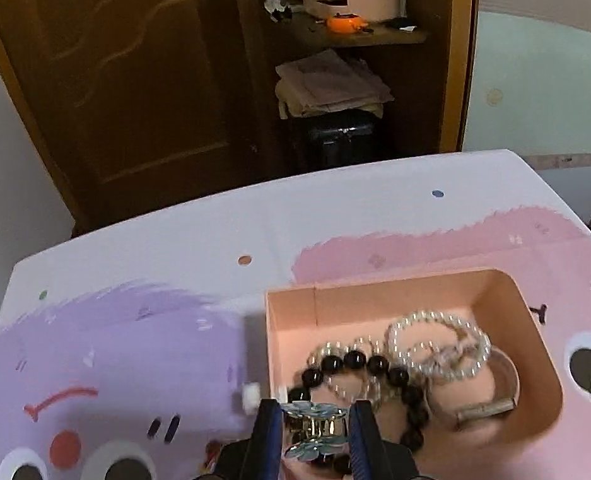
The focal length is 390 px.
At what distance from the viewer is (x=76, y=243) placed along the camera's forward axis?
407 millimetres

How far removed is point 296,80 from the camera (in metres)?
1.14

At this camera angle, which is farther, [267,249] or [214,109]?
[214,109]

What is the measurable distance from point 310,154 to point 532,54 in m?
0.69

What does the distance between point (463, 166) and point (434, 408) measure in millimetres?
311

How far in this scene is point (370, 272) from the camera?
32.4 cm

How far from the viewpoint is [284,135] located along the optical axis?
4.829 ft

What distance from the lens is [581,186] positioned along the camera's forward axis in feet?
3.58

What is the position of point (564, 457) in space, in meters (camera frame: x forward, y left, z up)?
(0.185, -0.185, -0.137)

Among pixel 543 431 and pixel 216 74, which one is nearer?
pixel 543 431

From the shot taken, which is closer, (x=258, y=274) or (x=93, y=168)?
(x=258, y=274)

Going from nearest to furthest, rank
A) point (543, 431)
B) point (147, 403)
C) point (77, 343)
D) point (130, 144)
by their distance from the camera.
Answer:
1. point (543, 431)
2. point (147, 403)
3. point (77, 343)
4. point (130, 144)

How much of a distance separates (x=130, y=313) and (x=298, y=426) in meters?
0.26

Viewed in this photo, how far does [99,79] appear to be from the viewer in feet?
3.87

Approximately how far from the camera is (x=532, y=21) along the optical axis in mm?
680

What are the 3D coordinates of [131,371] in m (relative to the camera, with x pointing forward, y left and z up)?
(0.276, 0.132, -0.099)

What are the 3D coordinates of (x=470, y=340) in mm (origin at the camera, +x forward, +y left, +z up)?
(252, -126, -68)

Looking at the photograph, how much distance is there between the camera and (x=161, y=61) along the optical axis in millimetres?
1209

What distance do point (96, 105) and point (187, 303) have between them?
4.106 ft

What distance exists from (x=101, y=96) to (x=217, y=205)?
1.13 m

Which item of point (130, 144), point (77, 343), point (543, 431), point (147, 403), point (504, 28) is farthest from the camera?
point (130, 144)

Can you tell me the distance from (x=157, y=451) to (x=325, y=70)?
3.837 feet

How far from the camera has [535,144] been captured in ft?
3.10
